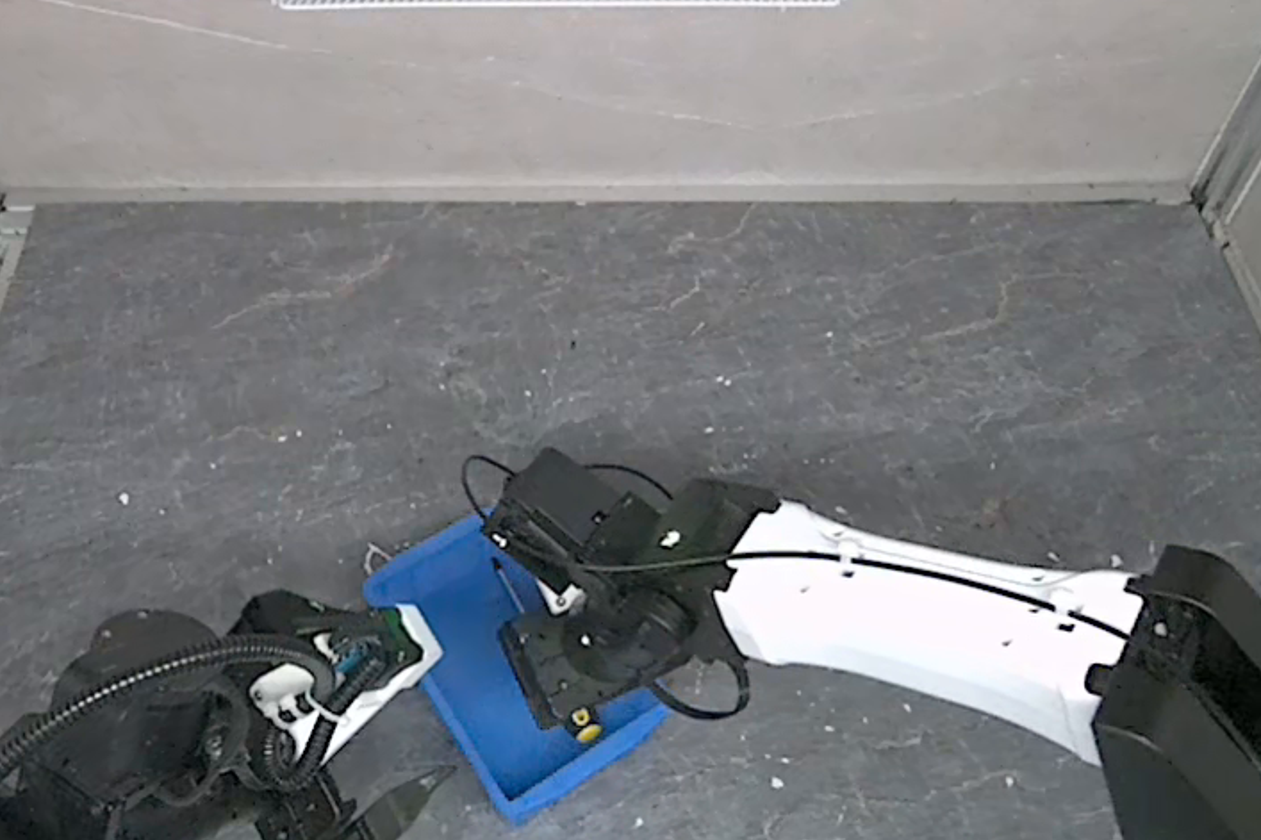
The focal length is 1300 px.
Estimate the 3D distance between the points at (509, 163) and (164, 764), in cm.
78.4
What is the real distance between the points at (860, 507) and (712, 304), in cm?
23.2
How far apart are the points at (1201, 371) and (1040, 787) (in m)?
0.424
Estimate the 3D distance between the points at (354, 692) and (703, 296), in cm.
64.8
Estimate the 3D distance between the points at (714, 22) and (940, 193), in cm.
29.6
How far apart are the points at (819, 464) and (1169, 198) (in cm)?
50.8
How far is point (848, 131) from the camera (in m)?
1.215
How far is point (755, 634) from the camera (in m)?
0.603
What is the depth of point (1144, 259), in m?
1.197
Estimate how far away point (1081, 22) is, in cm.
113.0
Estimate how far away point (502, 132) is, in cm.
121.5
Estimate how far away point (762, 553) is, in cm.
60.6
